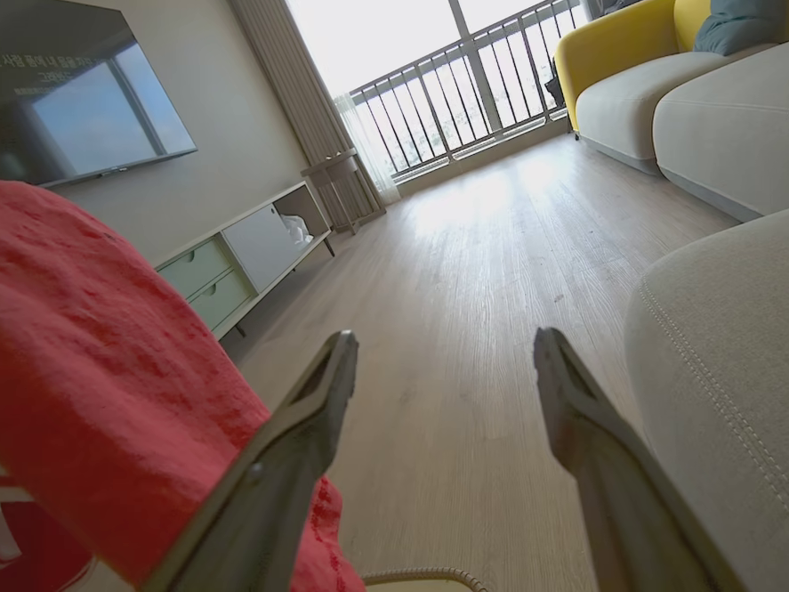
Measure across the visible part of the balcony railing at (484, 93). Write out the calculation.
Physical size ≈ 79.0 cm
Edge pixels: (460, 39), (504, 136)
Apparent size = √((504 − 460)² + (136 − 39)²) = 107 px
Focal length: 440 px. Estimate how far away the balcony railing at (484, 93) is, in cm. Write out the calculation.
Distance = focal length × physical size / apparent size = 440 × 79.0 / 107 = 324.9 cm
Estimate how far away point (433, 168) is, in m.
3.522
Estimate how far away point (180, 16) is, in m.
2.518
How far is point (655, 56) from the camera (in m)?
2.255
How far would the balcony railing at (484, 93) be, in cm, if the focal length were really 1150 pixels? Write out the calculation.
Distance = focal length × physical size / apparent size = 1150 × 79.0 / 107 = 849.1 cm
